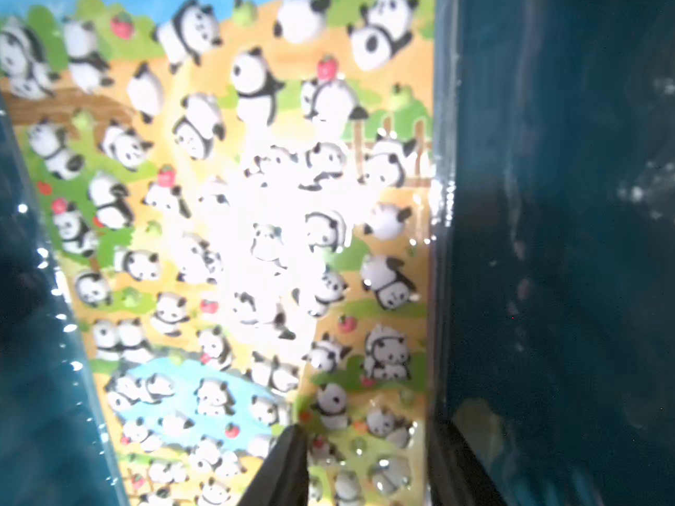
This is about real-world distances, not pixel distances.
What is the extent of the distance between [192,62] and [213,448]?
0.336 feet

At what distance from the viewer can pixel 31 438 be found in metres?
0.11

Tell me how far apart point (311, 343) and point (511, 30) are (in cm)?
8.2

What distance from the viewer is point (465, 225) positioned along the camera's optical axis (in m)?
0.08

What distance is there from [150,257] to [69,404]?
0.194 feet

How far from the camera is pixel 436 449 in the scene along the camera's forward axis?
83mm

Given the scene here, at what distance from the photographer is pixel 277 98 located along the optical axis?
0.08 m

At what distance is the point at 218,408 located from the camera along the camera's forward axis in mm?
110

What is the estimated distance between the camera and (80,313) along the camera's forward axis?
11.1 centimetres

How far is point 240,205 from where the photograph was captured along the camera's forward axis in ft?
0.29

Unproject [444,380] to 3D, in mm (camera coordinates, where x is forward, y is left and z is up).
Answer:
(92, -29, -32)

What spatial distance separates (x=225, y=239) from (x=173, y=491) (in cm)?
8.9

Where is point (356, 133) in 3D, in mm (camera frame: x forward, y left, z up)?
(76, -4, 24)

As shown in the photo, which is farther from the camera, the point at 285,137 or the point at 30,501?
the point at 30,501

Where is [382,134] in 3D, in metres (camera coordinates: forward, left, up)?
(0.075, -0.010, 0.024)

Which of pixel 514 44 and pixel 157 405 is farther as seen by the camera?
pixel 157 405

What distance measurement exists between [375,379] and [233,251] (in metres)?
0.05

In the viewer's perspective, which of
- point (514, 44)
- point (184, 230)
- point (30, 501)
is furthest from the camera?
point (30, 501)

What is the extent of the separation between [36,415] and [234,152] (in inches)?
3.82

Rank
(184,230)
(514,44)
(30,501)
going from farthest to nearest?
(30,501) > (184,230) > (514,44)

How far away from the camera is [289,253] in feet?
0.29

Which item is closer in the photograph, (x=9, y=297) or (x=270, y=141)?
(x=270, y=141)

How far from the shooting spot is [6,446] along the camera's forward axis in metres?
0.11
